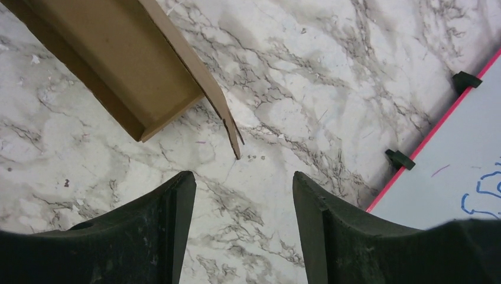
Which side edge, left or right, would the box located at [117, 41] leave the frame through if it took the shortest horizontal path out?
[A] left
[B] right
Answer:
A
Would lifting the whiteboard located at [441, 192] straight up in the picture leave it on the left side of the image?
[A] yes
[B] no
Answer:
B
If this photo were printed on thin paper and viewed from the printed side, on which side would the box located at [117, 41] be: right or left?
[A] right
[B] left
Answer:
B
